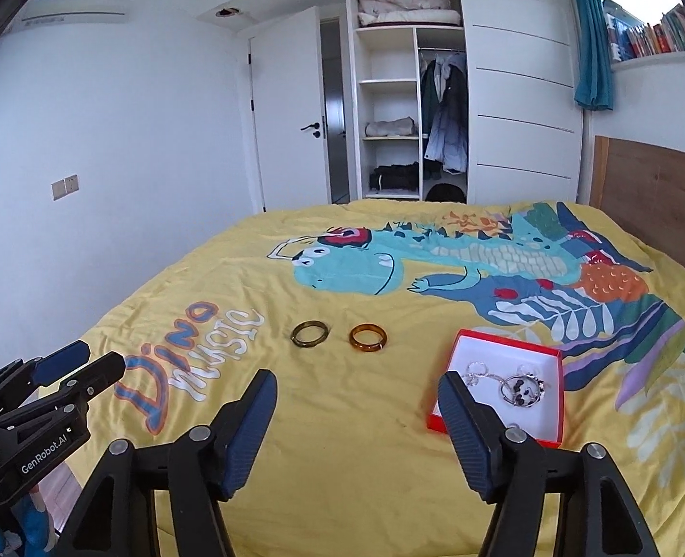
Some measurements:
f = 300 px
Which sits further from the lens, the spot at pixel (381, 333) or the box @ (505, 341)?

The spot at pixel (381, 333)

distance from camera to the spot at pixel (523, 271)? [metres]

0.736 metres

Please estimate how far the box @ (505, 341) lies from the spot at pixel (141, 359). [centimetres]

75.9 centimetres

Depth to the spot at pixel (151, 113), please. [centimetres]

142.6 centimetres

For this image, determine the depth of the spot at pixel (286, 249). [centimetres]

102.6 centimetres

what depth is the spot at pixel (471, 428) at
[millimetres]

75 millimetres

